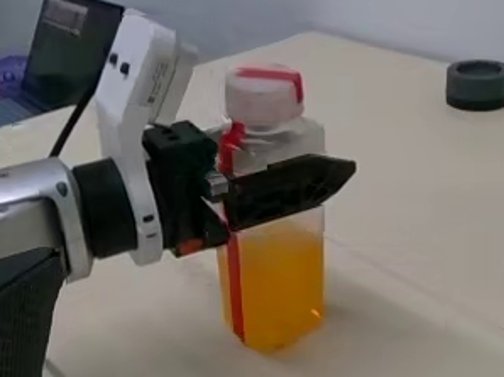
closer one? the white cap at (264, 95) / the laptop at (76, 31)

the white cap

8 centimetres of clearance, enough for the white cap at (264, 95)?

yes

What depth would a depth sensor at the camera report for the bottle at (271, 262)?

36.1 centimetres

